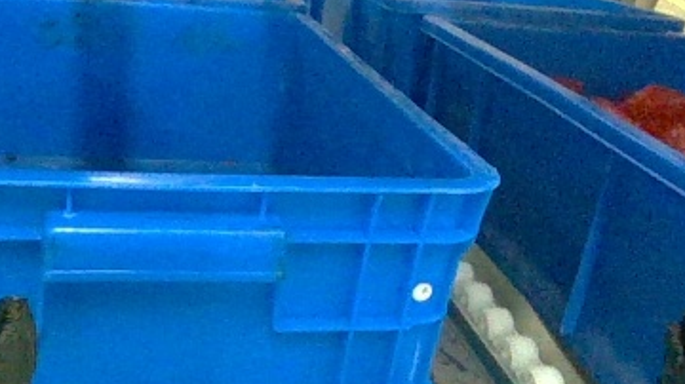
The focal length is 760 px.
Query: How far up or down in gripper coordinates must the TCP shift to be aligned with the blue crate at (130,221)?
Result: Down: 10.3 centimeters
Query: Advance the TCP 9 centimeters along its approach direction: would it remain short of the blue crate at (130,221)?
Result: Yes
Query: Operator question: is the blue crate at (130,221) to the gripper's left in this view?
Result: Yes
